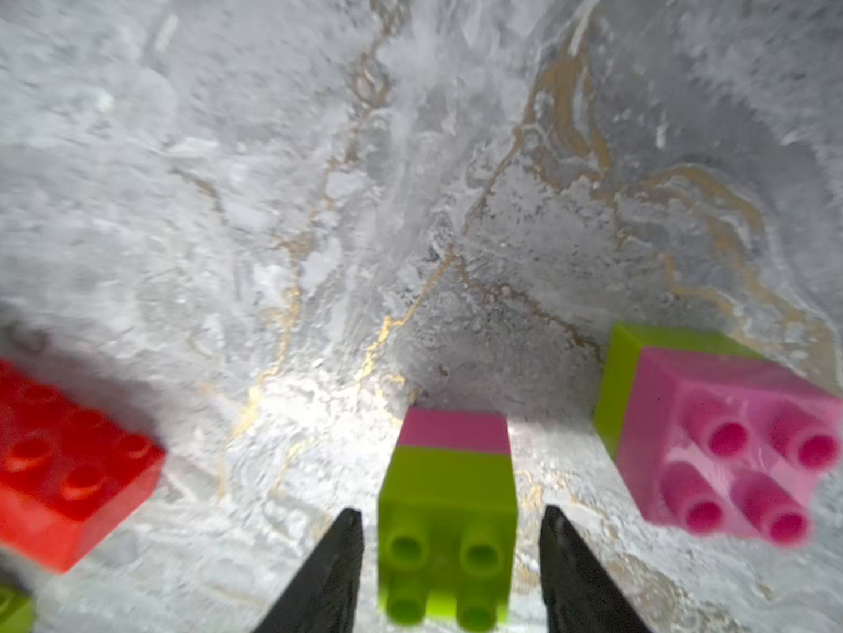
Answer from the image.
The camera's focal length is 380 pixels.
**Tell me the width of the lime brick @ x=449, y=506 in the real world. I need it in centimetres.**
2.9 centimetres.

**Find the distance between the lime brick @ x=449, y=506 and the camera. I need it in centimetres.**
8.2 centimetres.

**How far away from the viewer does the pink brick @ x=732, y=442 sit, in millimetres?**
75 millimetres.

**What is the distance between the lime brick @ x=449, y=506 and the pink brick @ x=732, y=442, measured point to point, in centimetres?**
5.8 centimetres.

